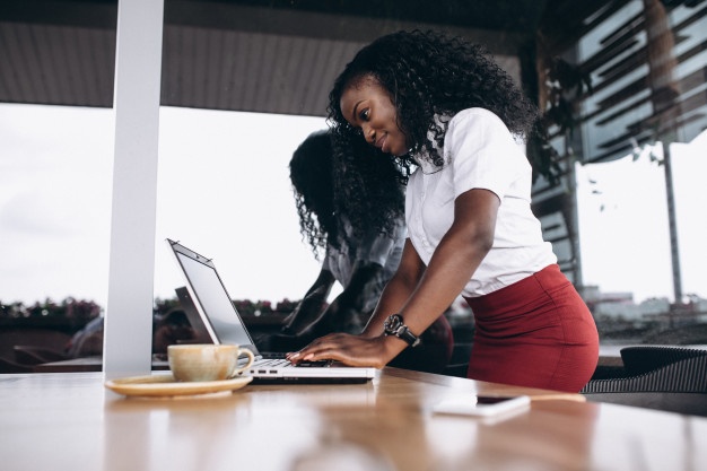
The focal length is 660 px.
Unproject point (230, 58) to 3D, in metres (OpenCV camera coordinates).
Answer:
(-0.53, -0.77, 2.89)

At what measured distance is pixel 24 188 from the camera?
8.30 ft

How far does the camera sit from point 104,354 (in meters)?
2.26

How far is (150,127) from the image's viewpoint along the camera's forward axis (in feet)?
7.60

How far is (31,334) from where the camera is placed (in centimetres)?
244

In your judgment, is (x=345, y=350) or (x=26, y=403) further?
(x=345, y=350)

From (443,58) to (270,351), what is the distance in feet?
4.54

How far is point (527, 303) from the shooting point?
163cm

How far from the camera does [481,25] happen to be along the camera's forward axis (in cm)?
336

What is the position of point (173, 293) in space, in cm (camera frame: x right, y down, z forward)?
(-67, 21, 247)

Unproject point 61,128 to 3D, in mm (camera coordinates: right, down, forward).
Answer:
(-1140, -419, 2586)

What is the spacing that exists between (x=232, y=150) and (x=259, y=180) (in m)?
0.16

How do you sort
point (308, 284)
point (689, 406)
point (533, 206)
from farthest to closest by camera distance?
point (533, 206), point (308, 284), point (689, 406)

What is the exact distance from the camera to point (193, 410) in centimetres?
83

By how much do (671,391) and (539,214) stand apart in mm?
1793

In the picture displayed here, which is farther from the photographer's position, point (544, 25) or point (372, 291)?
point (544, 25)

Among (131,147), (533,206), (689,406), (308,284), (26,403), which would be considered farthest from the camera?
(533,206)

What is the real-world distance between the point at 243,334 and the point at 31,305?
105 centimetres

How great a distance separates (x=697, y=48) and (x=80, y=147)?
10.3 ft

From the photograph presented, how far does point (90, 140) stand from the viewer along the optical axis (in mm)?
2598

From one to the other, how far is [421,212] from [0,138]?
5.66 ft

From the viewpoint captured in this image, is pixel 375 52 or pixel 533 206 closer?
pixel 375 52

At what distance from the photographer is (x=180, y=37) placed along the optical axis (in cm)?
278
